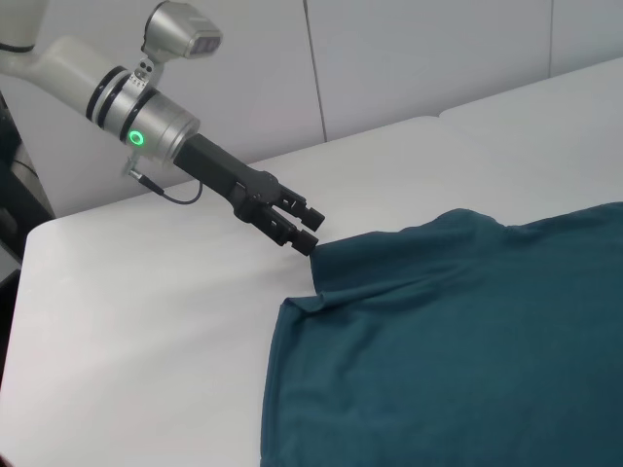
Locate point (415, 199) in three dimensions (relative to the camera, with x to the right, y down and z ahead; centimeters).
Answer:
(11.1, -4.0, 67.3)

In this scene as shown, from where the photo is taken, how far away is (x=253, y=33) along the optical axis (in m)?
0.761

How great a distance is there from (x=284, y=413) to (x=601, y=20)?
78.9 cm

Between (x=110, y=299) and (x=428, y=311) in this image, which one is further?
(x=110, y=299)

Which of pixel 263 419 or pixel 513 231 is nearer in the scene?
pixel 263 419

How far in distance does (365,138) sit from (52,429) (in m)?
0.559

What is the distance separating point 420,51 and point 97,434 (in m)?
0.645

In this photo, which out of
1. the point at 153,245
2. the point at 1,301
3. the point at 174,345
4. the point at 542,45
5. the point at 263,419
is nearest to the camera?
the point at 263,419

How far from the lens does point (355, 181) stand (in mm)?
739

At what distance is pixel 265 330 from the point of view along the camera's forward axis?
518 millimetres

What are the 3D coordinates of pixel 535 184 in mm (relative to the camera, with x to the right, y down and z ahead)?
(239, -56, 652)

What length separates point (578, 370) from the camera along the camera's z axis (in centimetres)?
41.6

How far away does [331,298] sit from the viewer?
52.8 centimetres

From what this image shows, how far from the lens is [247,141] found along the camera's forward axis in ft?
2.745

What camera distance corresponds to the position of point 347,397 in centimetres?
43.9

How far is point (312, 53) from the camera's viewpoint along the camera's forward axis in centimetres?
79.6

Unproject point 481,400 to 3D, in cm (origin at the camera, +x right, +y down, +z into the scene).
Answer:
(11.4, 11.6, 41.4)

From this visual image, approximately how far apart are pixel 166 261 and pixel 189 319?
12.2cm

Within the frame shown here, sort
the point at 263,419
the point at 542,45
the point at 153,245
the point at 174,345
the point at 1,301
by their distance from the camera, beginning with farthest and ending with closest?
1. the point at 1,301
2. the point at 542,45
3. the point at 153,245
4. the point at 174,345
5. the point at 263,419

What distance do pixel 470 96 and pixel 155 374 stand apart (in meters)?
0.640

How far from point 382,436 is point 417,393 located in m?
0.044

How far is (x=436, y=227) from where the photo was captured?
60.8 centimetres

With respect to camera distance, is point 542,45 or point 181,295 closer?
point 181,295
